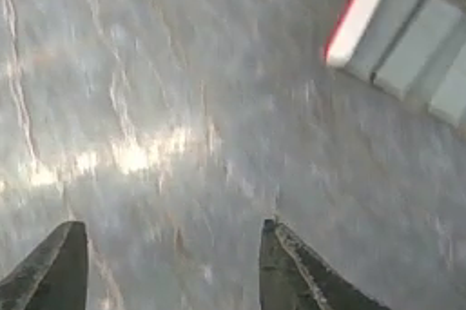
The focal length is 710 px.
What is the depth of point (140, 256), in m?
0.287
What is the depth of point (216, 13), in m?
0.265
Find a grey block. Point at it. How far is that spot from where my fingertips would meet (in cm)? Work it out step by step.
Where the fingertips would meet: at (171, 240), depth ≈ 14.9 cm
Grey block: at (436, 17), depth ≈ 24.3 cm
Ahead = object depth − fingertip depth = 24.3 − 14.9 = 9.4 cm
Right of the fingertips ≈ 9.0 cm
Down from the fingertips ≈ -6.5 cm
Total distance = √(ahead² + right² + down²) = √(9.4² + 9.0² + (-6.5)²) = 14.5 cm
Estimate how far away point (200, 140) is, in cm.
27.4
